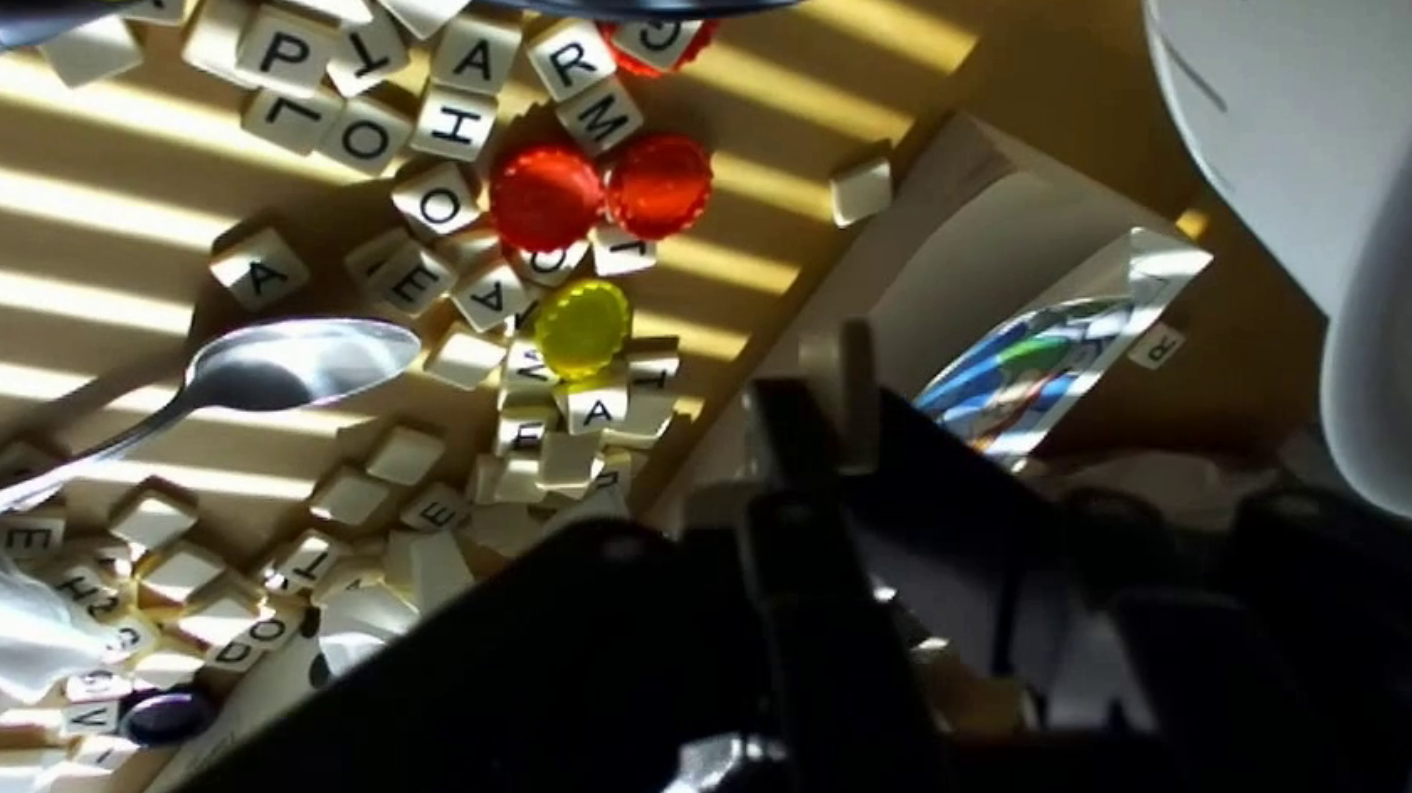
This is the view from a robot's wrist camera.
Query: False or true: from the camera, it is false that the small pale tile at (858, 393) is left of the yellow cap at (584, 328)?
Result: True.
Query: In image pixels, stepping by dx = x of the yellow cap at (584, 328) minus x of the small pale tile at (858, 393) moves you which way, right or left?
Result: Left.
